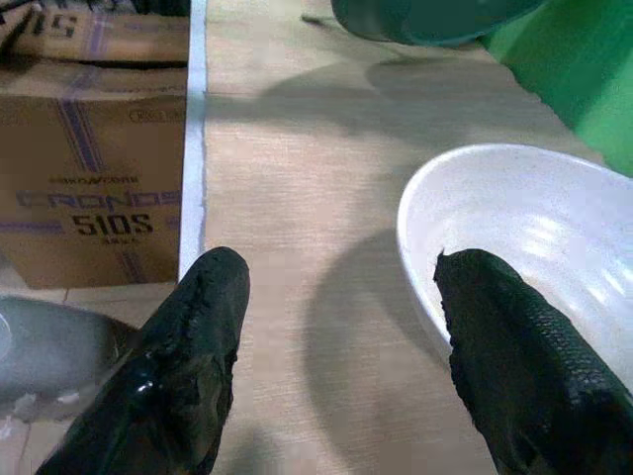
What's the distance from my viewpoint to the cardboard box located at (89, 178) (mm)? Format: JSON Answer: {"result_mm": 711}
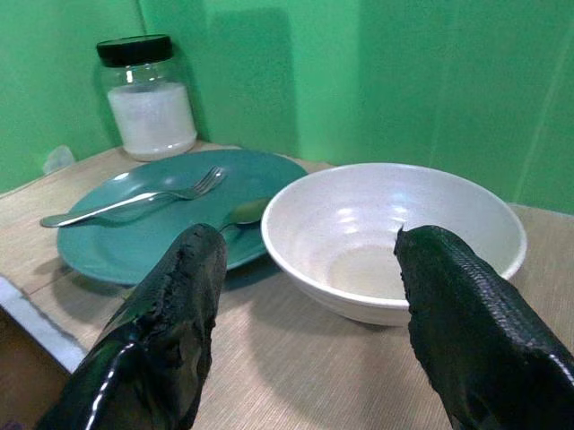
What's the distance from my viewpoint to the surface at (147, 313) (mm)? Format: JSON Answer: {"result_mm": 63}
